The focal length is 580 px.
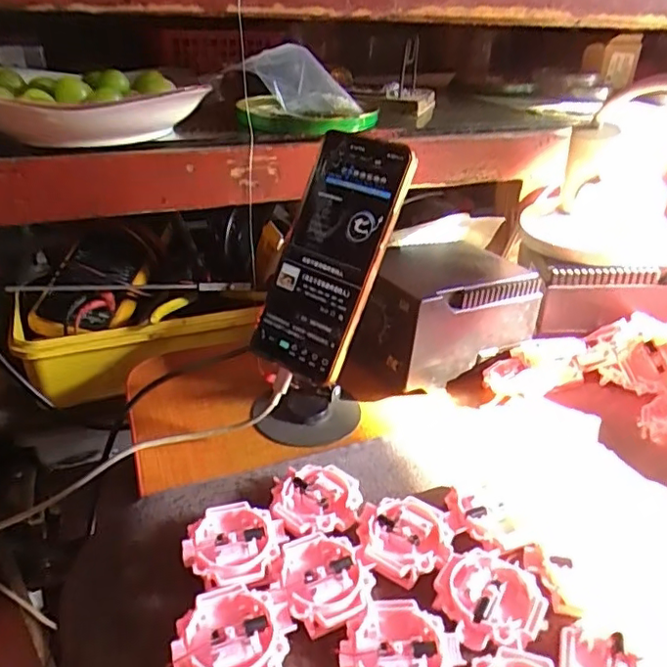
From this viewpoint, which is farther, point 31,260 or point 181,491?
point 31,260

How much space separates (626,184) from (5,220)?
539 mm

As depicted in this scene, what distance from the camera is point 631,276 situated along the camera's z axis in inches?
20.28

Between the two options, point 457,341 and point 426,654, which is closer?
point 426,654

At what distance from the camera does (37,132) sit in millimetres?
415

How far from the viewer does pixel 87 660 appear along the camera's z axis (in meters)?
0.308

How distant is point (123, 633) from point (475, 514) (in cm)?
20.2

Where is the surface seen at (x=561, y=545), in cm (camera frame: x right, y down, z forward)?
(12.9, 12.0, 32.8)

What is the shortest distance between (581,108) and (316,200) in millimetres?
463

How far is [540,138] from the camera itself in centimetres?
59.0

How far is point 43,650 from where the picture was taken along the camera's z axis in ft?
2.121

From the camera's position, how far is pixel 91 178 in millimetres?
423

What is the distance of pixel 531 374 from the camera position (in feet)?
1.562

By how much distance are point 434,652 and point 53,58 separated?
1.927ft

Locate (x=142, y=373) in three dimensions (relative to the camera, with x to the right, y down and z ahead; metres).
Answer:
(-0.166, 0.034, 0.504)

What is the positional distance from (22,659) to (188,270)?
0.460 m

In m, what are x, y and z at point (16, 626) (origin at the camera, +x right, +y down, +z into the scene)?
(-0.333, 0.308, 0.609)

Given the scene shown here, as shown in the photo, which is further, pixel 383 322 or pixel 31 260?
pixel 31 260

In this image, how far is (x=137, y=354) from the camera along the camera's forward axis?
542 millimetres

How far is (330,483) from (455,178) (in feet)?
1.148

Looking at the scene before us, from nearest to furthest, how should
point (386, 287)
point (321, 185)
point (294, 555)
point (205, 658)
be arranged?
point (205, 658)
point (294, 555)
point (321, 185)
point (386, 287)

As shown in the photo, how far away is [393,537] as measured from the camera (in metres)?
0.328

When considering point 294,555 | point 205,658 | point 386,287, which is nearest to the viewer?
point 205,658
